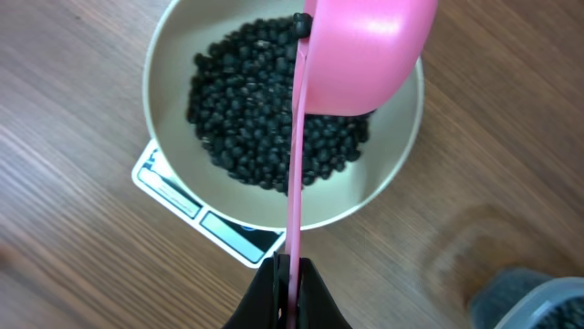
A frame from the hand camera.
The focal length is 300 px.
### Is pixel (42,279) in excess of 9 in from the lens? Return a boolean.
True

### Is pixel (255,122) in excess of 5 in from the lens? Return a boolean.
True

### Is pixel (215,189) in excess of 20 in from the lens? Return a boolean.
False

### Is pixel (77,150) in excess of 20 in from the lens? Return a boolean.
False

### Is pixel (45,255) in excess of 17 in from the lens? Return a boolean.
False

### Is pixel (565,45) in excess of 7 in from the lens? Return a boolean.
True

